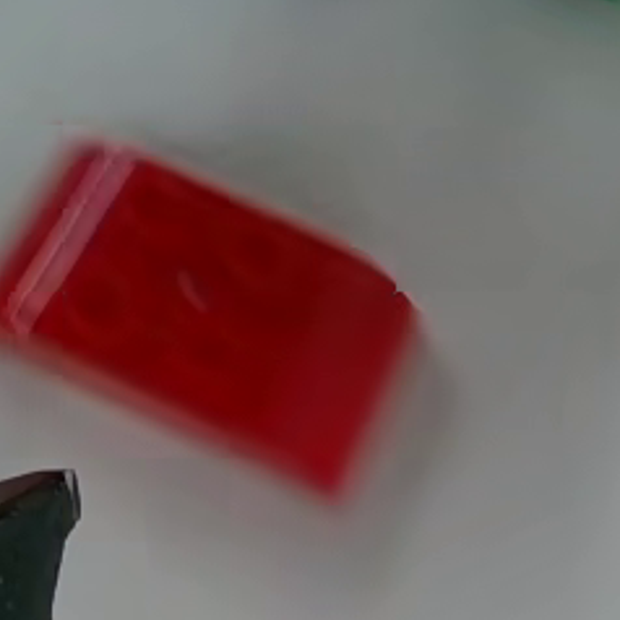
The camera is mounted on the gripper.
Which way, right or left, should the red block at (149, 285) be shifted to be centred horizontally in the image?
right

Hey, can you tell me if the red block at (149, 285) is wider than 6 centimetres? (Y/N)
N

